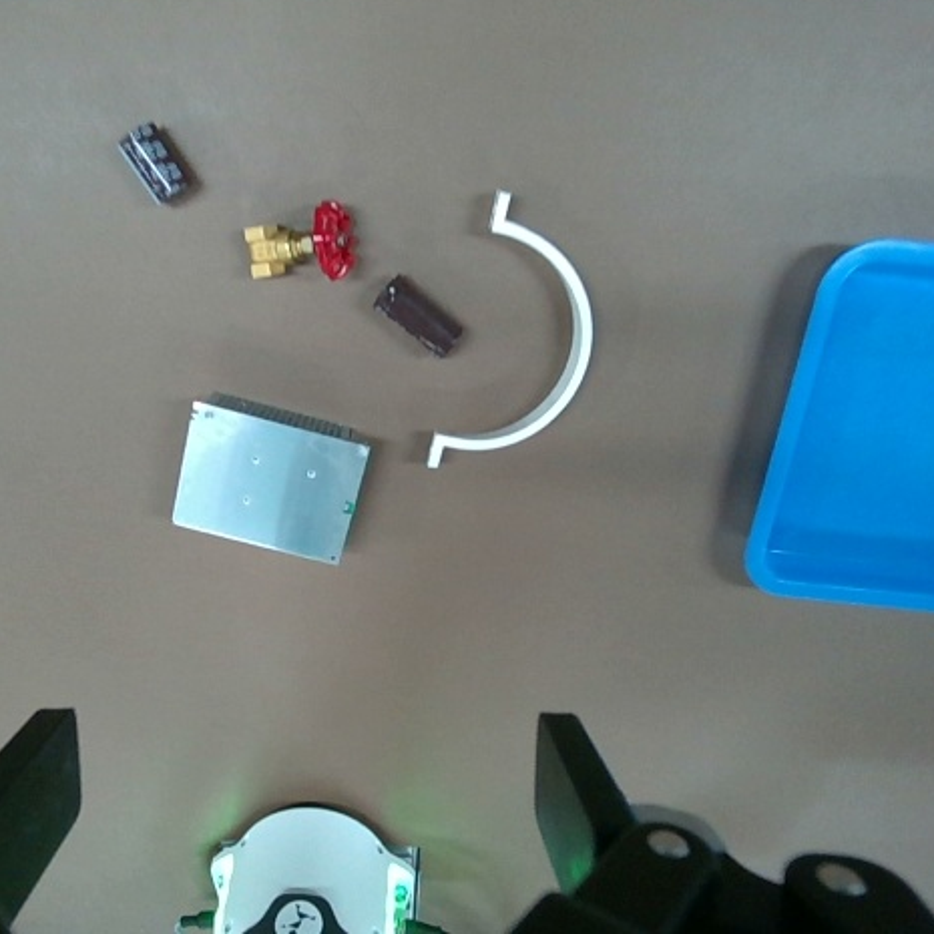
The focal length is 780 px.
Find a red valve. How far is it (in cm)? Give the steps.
Location: (334, 225)
Opposite edges: (333, 201), (333, 280)
Apparent size = 280 - 201 = 79 px
Physical size ~ 5.1 cm
Depth = focal length * physical size / apparent size = 780 * 5.1 / 79 = 50.4 cm
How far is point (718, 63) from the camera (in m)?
0.504
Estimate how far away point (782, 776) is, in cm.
67.5
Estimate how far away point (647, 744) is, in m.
0.671
